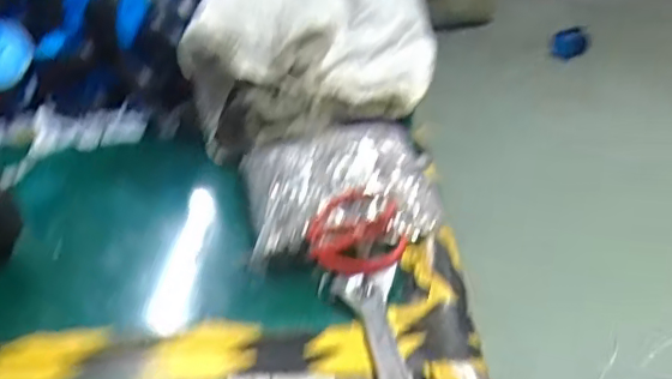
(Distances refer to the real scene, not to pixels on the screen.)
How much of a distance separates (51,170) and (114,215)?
20.8cm

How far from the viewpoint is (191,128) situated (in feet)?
3.647

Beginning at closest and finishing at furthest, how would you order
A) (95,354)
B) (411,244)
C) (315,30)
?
1. (95,354)
2. (411,244)
3. (315,30)

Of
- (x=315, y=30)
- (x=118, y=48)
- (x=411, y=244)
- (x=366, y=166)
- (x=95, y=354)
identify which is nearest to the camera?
(x=95, y=354)

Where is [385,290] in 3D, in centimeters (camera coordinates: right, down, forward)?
(5.1, 10.4, 70.6)

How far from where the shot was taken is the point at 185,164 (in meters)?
1.148

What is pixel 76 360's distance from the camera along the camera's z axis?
67.2 centimetres

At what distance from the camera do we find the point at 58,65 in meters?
1.156

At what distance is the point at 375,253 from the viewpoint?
0.760 meters

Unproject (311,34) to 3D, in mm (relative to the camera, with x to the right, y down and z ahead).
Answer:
(-34, -214, 950)

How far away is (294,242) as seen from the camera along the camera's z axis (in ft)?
2.517

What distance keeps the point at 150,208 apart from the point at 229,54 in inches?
10.83

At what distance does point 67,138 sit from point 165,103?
170 millimetres

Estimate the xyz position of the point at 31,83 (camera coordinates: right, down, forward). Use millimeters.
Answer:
(-514, -180, 1165)

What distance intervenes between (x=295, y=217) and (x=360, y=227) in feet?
0.239

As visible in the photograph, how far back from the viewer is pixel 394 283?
70.8 cm

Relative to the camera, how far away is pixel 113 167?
3.823 ft

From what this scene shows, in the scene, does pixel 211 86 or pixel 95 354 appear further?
pixel 211 86

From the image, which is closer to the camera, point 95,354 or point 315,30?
point 95,354

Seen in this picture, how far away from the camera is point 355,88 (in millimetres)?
978

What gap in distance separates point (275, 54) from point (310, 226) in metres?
0.293

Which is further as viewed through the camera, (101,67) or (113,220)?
(101,67)

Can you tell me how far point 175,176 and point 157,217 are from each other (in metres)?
0.114
